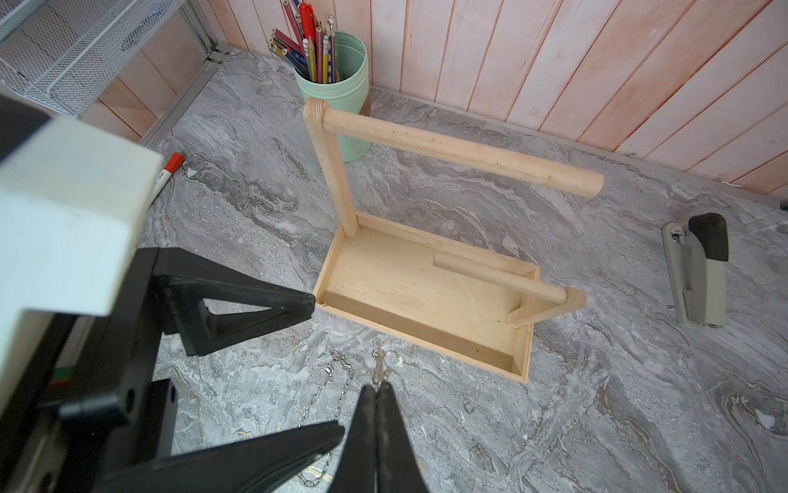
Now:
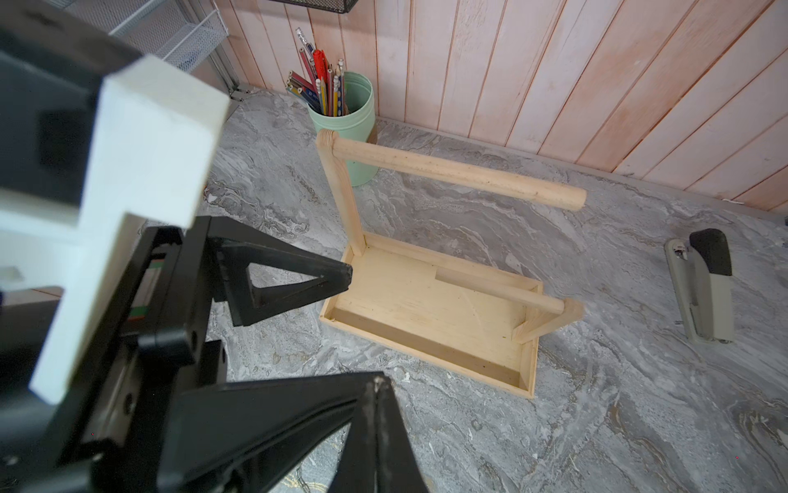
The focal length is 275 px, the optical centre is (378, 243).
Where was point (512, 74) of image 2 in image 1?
[519, 41]
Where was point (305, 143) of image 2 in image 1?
[292, 113]
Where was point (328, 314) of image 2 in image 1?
[319, 298]
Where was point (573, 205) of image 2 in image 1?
[588, 191]
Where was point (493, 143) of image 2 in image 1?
[493, 117]
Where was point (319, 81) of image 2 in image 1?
[307, 42]
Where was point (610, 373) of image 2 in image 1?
[601, 357]
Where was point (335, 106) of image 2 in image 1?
[324, 72]
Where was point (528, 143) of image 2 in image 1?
[530, 118]
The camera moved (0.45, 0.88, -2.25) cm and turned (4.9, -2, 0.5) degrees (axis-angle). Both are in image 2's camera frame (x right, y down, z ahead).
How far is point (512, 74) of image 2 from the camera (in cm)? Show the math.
In image 1: (519, 41)
Lens distortion: small, but non-square pixels can throw off triangulation
Estimated depth ≈ 46.7 cm
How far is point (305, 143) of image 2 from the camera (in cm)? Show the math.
In image 1: (292, 113)
Lens distortion: small, but non-square pixels can throw off triangulation
Estimated depth ≈ 61.6 cm
